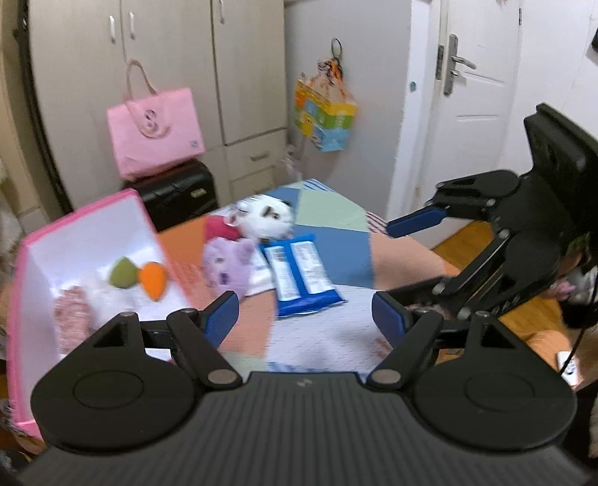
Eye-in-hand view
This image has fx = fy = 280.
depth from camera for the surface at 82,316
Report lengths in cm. 22.5
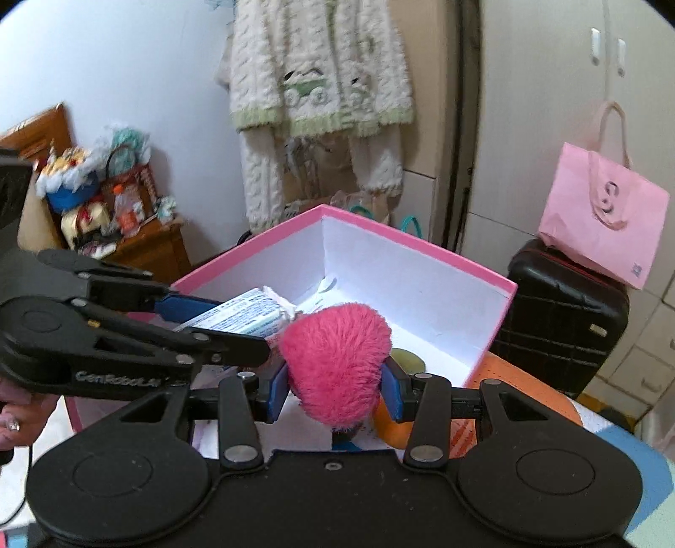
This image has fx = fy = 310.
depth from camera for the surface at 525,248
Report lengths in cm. 70.0
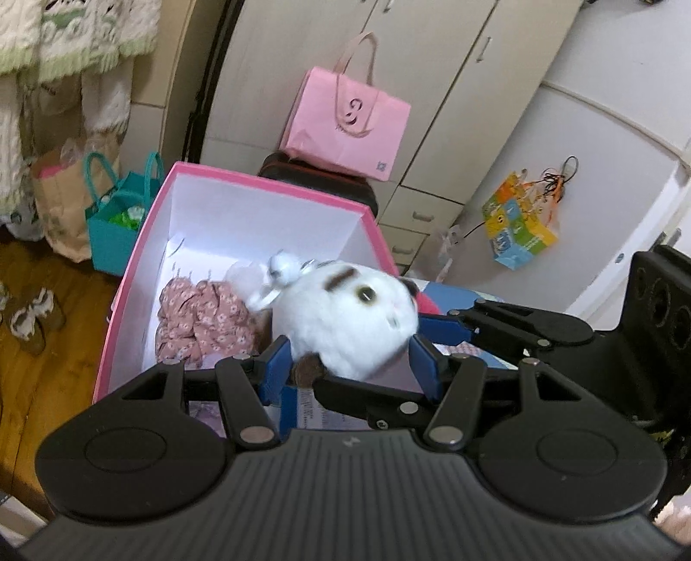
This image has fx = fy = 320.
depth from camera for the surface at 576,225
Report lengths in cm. 77.5
